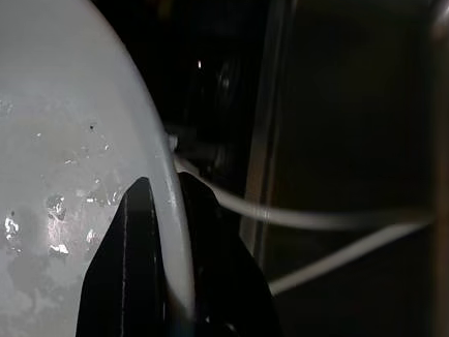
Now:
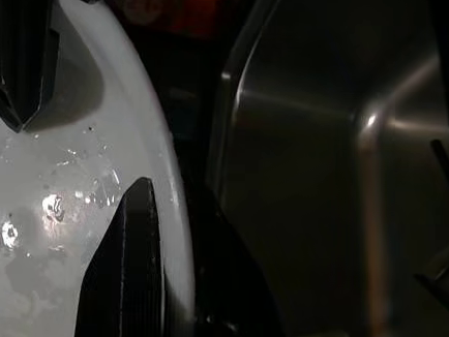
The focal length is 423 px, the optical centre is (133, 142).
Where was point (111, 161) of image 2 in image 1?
moved
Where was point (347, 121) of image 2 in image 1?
[423, 6]
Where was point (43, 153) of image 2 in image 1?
moved
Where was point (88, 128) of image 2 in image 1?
moved
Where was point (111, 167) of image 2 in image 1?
moved
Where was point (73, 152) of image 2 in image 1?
moved
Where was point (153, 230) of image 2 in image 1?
on the gripper
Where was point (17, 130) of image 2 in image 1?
moved
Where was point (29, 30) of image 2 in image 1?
out of view
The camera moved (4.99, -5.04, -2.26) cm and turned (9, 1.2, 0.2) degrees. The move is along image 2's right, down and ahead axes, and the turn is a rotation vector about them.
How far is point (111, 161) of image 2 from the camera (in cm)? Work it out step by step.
Same point in image 1: it moved, so can't triangulate
Depth by eye: about 11.7 cm
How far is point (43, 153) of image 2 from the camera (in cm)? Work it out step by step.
Same point in image 1: it moved, so can't triangulate
Depth by eye: about 13.1 cm
